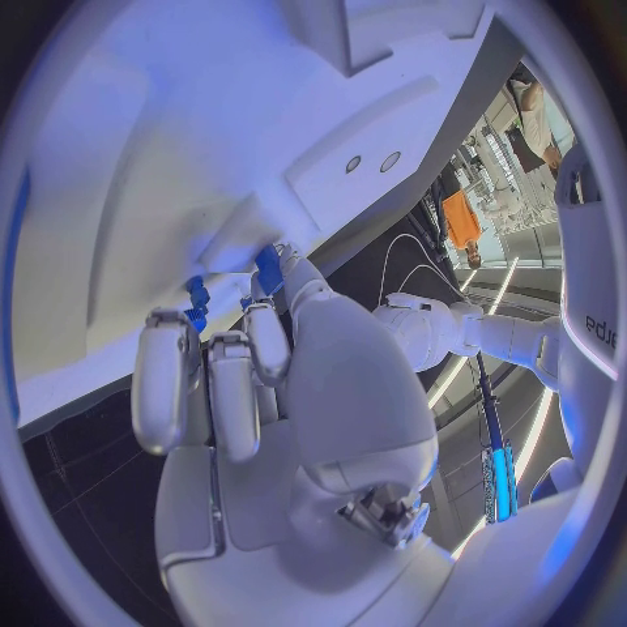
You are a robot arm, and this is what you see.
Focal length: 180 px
Tell which is farther away: the spot at (391,133) or the spot at (182,173).
spot at (391,133)

Tell which is farther away: the spot at (209,250) or the spot at (447,395).
spot at (447,395)

Tell which is farther away: the spot at (213,197) or the spot at (362,161).
spot at (362,161)

i need the depth for the spot at (171,169)
I need it in cm. No need to be exact.
4

Length of the straight line joining the spot at (209,250) and the spot at (213,197) (cm)? No need to be exact.
3

